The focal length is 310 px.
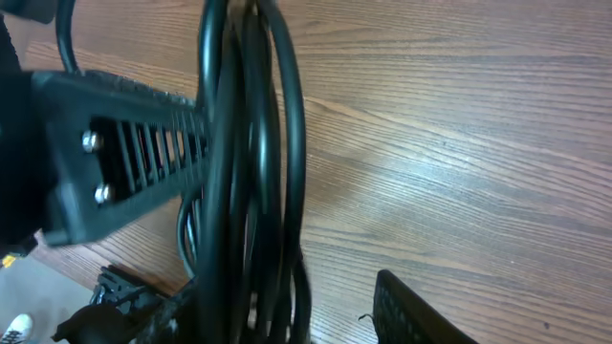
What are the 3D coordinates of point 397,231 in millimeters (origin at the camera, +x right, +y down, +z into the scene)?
(125, 82, 413)

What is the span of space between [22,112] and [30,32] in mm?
832

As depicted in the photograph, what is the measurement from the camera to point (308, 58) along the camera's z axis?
0.476 m

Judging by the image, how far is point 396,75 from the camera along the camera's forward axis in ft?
1.421

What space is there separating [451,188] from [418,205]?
0.154ft

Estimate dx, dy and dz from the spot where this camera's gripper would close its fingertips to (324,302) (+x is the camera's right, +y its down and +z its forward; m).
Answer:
(0.030, 0.149, 0.337)

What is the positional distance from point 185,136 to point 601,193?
0.449 meters

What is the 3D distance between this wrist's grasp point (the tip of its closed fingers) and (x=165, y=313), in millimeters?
42

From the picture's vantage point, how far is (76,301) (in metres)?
0.570

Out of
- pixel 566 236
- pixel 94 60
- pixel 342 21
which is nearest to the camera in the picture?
pixel 566 236

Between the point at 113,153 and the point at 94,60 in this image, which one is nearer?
the point at 113,153

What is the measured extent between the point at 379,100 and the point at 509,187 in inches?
7.79

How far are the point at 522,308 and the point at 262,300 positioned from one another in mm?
401

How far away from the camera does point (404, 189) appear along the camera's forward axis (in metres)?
0.416

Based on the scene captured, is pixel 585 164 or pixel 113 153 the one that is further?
pixel 585 164

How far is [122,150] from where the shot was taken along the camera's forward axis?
12.4cm

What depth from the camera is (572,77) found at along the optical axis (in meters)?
0.370

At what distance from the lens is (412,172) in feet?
1.360

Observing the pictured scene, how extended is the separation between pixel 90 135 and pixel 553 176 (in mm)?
453

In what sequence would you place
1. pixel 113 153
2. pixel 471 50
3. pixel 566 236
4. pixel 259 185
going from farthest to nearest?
pixel 471 50 → pixel 566 236 → pixel 113 153 → pixel 259 185

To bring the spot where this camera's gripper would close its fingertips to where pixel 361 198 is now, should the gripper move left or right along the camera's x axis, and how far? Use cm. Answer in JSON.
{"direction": "right", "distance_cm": 8.1}

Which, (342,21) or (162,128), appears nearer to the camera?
(162,128)

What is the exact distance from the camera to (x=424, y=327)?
61 mm

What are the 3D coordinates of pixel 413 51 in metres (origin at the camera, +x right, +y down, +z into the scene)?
(0.153, -0.166, 0.429)

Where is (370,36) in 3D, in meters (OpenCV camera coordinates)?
(0.098, -0.195, 0.450)

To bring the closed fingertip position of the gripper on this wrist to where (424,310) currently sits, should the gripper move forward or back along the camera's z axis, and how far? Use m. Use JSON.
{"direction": "back", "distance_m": 0.027}

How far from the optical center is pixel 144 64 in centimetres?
57.5
